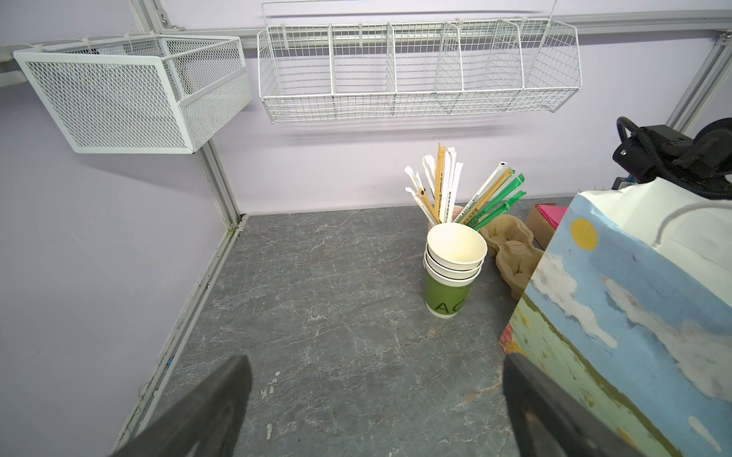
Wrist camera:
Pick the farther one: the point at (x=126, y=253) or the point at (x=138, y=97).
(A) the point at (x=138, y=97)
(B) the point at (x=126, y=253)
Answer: (B)
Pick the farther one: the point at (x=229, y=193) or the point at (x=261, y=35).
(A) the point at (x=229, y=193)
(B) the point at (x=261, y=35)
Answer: (A)
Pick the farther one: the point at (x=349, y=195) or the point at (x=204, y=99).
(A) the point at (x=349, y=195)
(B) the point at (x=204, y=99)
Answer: (A)
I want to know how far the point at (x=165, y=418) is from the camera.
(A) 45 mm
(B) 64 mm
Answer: (B)
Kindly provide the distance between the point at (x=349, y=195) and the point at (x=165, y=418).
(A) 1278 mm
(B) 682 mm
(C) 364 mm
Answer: (B)
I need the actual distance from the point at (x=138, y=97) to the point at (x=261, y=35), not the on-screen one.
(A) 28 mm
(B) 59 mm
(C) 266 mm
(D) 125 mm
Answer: (C)
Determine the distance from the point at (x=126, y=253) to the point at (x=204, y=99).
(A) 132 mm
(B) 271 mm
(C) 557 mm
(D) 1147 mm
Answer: (B)
